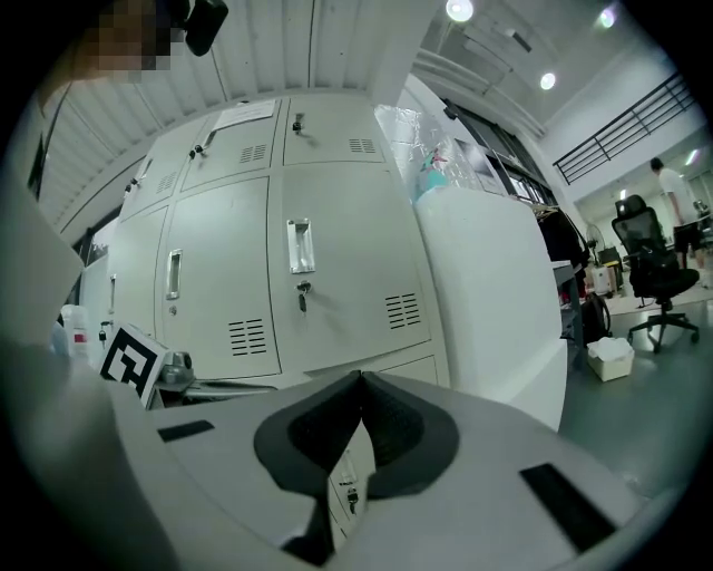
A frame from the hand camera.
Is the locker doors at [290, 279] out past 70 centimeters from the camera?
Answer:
no
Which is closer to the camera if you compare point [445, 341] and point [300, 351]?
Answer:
point [300, 351]
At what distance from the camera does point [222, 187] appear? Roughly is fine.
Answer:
30 centimeters
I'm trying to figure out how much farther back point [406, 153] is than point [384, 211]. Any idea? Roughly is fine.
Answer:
13 centimeters
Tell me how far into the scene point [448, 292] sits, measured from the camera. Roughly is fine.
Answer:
33 centimeters
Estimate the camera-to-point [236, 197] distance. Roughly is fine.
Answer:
30 centimeters
